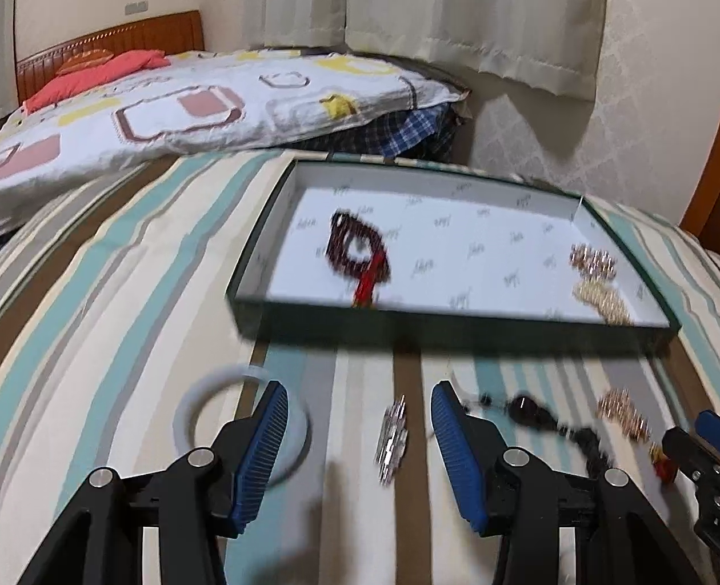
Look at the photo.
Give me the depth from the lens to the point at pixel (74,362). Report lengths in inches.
Around 6.8 in
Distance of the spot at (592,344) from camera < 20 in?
Yep
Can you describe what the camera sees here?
A shallow box with a dark rim and a pale, patterned inside sits on a striped cloth, holding a dark red beaded item and some small beaded pieces. In front of it lie a pale ring, a shiny silver item and a dark beaded strand, with black and blue gripper fingers at the bottom edge. Behind is a bed with a white patterned cover and red pillows, next to a pale curtain.
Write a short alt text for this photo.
Robot gripper fingers in front of beaded jewelry and a shallow box on a striped cloth in a bedroom.
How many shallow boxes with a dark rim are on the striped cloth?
Just one.
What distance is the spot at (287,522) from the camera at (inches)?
Around 5.0 in
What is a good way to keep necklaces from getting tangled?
Hang them separately on hooks.
